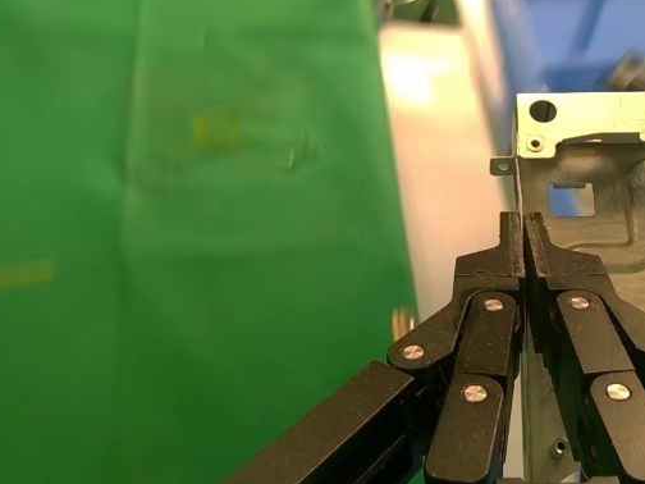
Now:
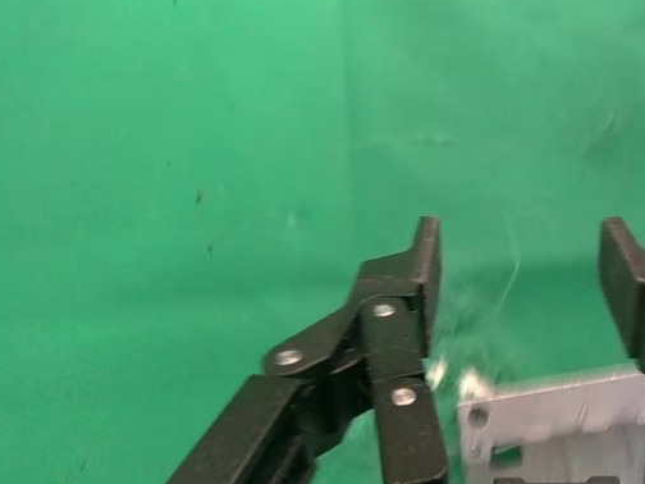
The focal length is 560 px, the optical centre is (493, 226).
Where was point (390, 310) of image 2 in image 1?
on the gripper
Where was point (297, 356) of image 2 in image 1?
on the gripper
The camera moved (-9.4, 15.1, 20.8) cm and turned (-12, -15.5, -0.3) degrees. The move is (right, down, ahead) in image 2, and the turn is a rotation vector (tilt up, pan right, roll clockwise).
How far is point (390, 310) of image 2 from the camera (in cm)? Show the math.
In image 1: it moves with the camera, so can't triangulate
Estimated depth: about 11.5 cm
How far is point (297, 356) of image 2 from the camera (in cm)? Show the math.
In image 1: it moves with the camera, so can't triangulate
Estimated depth: about 10.6 cm
